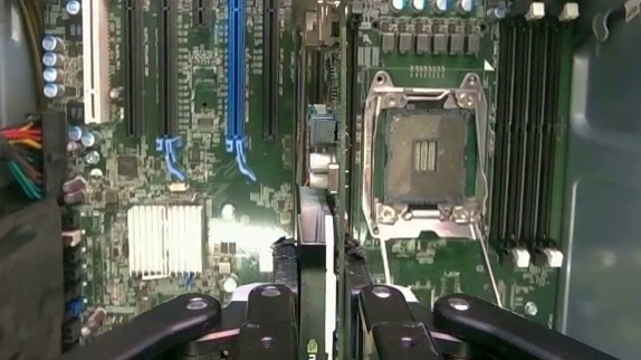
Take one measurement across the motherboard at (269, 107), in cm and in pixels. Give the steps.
Actual size: about 30.5 cm
Opposite edges: (65, 110), (565, 103)
Size in the image = sqrt((565 - 65)^2 + (110 - 103)^2) = 500 px
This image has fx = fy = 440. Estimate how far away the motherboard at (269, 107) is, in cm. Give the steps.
Distance from the camera = focal length * actual size / size in the image = 440 * 30.5 / 500 = 26.8 cm
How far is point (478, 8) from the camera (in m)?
0.27
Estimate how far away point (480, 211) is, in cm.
27.3
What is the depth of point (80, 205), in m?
0.27
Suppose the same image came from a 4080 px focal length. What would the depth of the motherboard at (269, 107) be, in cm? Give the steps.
Distance from the camera = focal length * actual size / size in the image = 4080 * 30.5 / 500 = 248.9 cm
